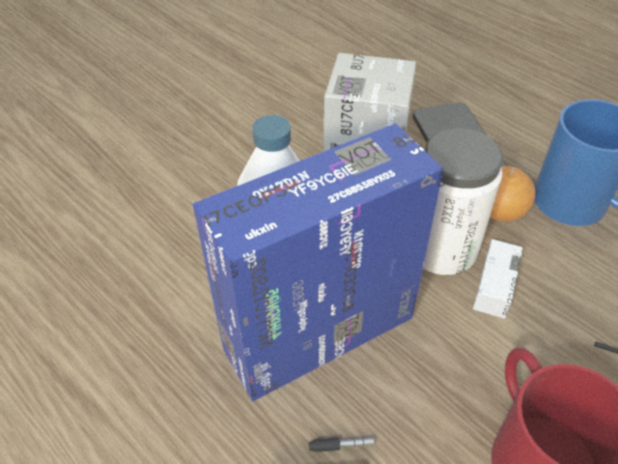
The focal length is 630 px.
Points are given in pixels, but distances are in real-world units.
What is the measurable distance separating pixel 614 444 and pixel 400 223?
0.237m

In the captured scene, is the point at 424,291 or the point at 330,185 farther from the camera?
the point at 424,291

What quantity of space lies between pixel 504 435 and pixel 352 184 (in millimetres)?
230

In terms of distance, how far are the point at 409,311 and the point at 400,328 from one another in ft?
0.066

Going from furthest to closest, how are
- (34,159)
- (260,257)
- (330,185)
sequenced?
(34,159) → (330,185) → (260,257)

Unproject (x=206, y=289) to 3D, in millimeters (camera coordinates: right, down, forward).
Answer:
(-105, 59, 650)

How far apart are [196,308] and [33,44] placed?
562 millimetres

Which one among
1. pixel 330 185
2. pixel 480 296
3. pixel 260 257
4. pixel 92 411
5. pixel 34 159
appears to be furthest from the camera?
pixel 34 159

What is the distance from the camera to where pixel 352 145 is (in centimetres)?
49.0

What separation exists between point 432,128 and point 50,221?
47.1cm

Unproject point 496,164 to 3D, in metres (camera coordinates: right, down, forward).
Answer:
(0.167, -0.060, 0.565)

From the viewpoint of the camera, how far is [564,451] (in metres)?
0.532

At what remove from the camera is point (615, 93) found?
0.860 m

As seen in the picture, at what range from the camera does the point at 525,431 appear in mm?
452

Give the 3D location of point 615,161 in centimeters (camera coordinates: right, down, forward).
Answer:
(30.5, -7.0, 63.1)

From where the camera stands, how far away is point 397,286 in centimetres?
56.2

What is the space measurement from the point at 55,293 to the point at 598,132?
606mm

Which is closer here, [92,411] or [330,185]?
[330,185]

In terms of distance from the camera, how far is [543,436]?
541 mm

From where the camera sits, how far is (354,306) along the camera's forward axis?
21.50 inches

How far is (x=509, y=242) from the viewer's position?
0.689 metres

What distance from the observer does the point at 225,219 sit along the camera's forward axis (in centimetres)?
44.0

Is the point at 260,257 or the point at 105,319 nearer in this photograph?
the point at 260,257
